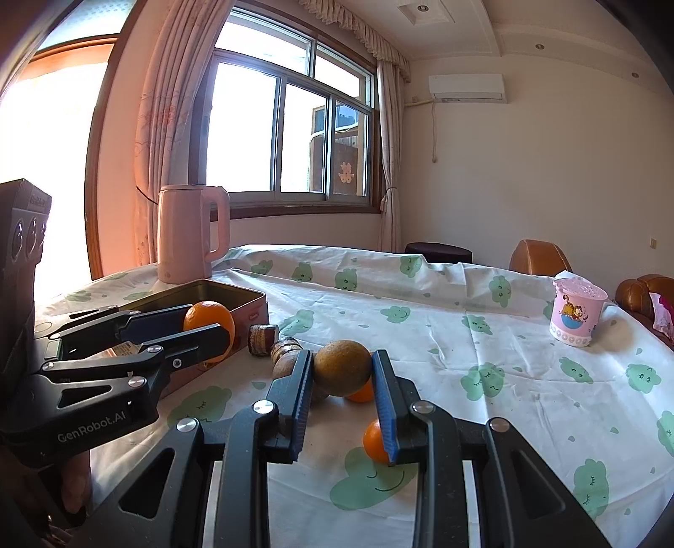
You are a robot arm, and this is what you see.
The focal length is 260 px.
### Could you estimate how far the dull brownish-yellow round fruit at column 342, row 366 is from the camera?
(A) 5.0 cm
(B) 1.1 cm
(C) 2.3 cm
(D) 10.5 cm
(D)

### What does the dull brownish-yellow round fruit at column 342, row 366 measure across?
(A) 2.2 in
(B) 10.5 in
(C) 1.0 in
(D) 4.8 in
(C)

